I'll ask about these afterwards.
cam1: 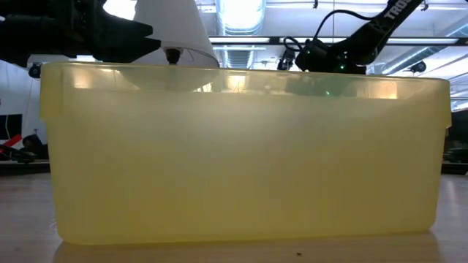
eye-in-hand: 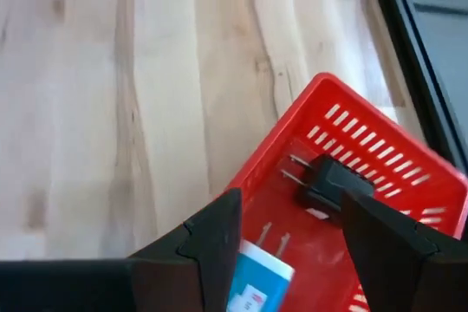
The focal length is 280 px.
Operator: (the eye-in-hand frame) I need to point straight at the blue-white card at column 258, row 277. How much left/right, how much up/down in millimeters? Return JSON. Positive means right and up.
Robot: {"right_mm": -16, "up_mm": -53}
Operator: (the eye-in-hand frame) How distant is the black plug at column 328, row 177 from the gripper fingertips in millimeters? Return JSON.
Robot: {"value_mm": 80}
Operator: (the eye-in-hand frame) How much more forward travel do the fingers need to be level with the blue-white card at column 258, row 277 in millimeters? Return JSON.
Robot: {"value_mm": 16}
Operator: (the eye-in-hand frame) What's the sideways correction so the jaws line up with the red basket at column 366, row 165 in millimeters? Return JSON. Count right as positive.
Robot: {"right_mm": 55}
